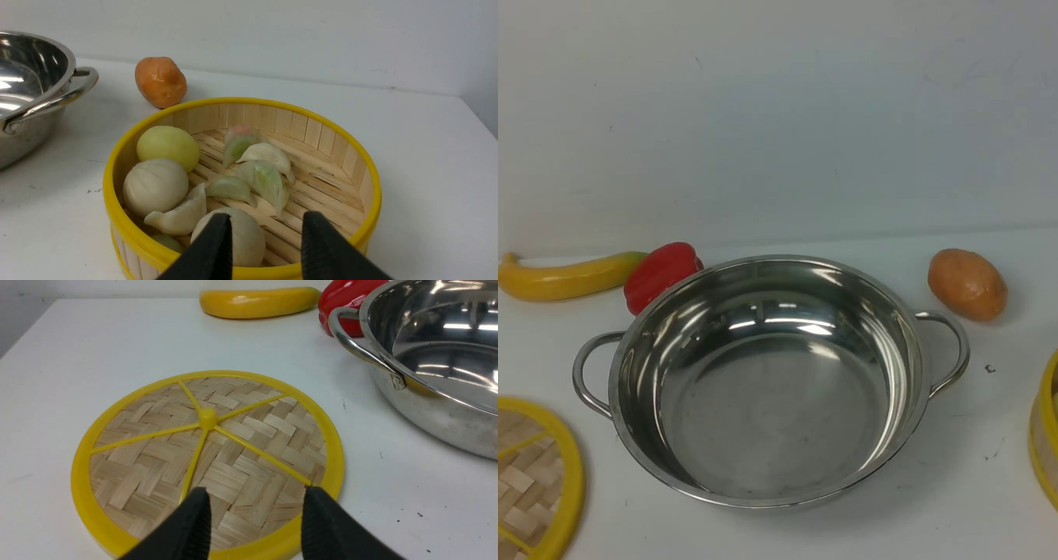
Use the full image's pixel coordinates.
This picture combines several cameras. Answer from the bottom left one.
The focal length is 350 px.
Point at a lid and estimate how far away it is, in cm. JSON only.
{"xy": [233, 447], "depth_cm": 27.4}
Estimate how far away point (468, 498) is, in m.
0.277
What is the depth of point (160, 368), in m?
0.405
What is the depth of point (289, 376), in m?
0.393
